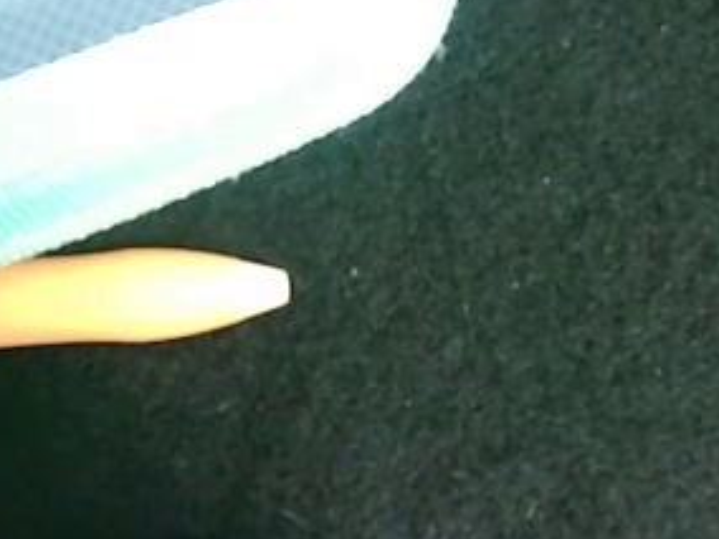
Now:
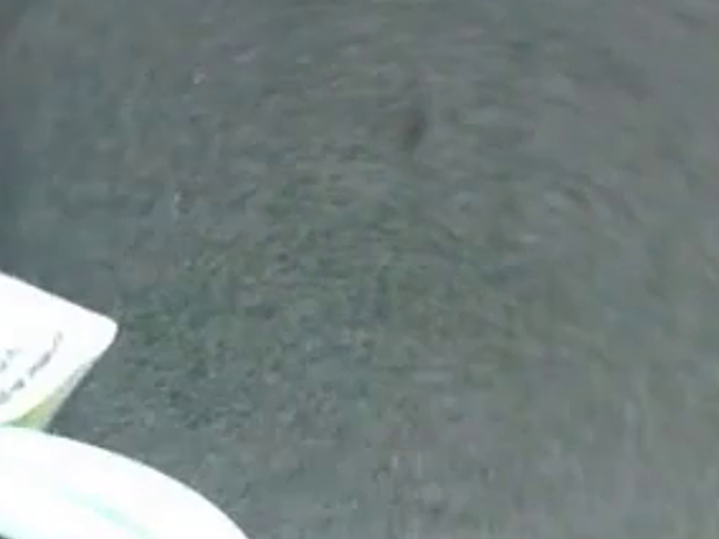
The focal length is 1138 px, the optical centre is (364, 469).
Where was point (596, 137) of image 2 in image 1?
out of view
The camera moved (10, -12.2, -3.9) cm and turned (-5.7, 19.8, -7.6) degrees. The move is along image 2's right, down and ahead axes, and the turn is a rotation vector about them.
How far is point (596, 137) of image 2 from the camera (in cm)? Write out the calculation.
In image 1: out of view, so can't triangulate
Depth by eye ≈ 22.8 cm
